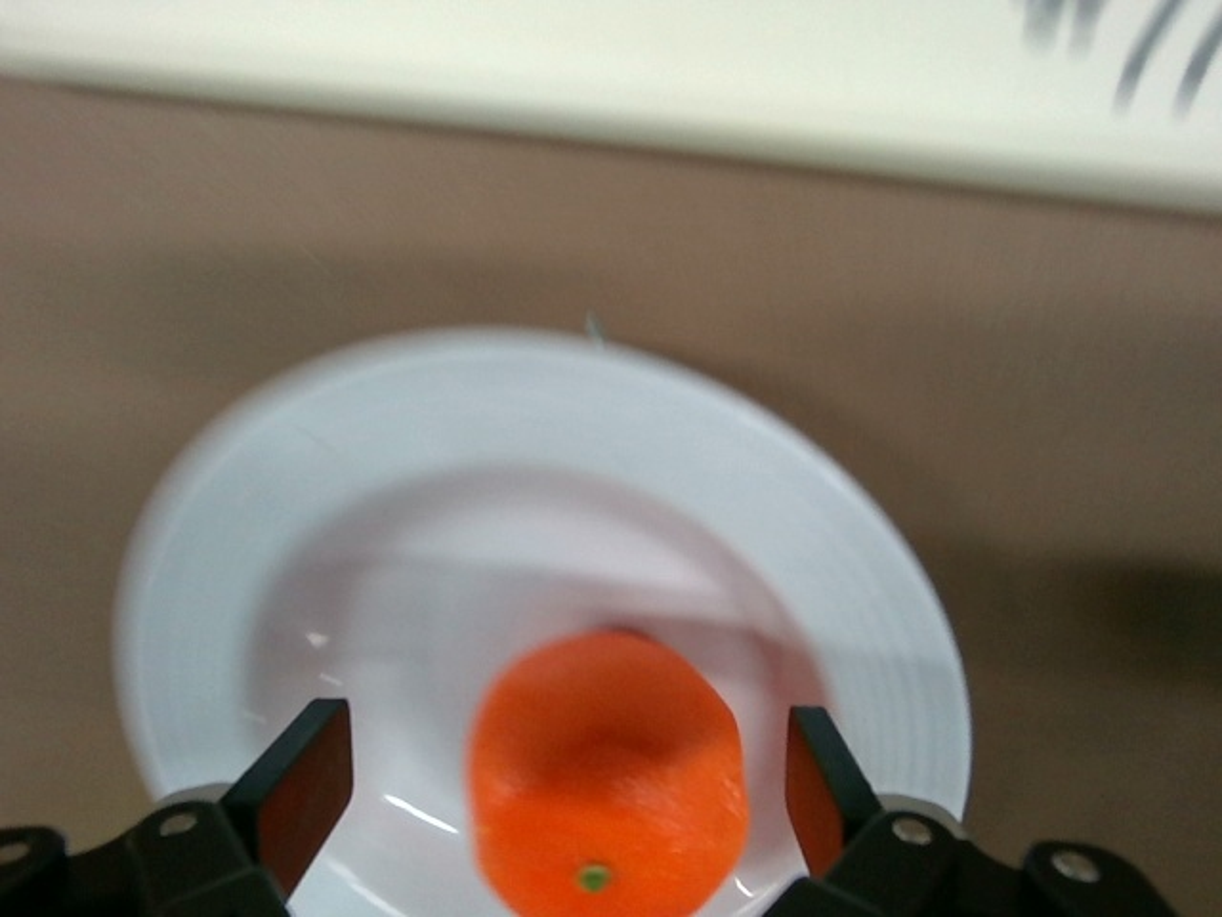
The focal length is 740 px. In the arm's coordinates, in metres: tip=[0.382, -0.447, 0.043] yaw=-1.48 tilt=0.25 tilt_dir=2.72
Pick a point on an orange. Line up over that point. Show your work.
Orange: at (604, 765)
Spot straight below the gripper: (575, 727)
Offset right in the image ≈ 0.006 m
Offset up in the image ≈ -0.008 m
Image right, in the arm's axes = (cos(yaw), sin(yaw)) = (cos(-1.48), sin(-1.48)) = (0.091, -0.996)
Image up, in the arm's axes = (-sin(yaw), cos(yaw)) = (0.996, 0.091)
Move = offset right * image right + offset up * image up = 0.006 * (0.091, -0.996) + (-0.008) * (0.996, 0.091) = (-0.007, -0.007) m
Target = tip + move = (0.382, -0.447) + (-0.007, -0.007) = (0.375, -0.454) m
Length of the move = sqrt((-0.007)^2 + (-0.007)^2) = 0.010 m
Lined up before moving (within 0.02 m)? 0.010 < 0.02, so yes
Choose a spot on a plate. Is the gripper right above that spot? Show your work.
Plate: at (422, 507)
Spot straight below the gripper: (575, 727)
Offset right in the image ≈ -0.043 m
Offset up in the image ≈ 0.043 m
Image right, in the arm's axes = (cos(yaw), sin(yaw)) = (cos(-1.48), sin(-1.48)) = (0.091, -0.996)
Image up, in the arm's axes = (-sin(yaw), cos(yaw)) = (0.996, 0.091)
Move = offset right * image right + offset up * image up = -0.043 * (0.091, -0.996) + 0.043 * (0.996, 0.091) = (0.039, 0.047) m
Target = tip + move = (0.382, -0.447) + (0.039, 0.047) = (0.421, -0.400) m
Length of the move = sqrt(0.039^2 + 0.047^2) = 0.061 m
Lined up (within 0.02 m)? 0.061 >= 0.02, so no
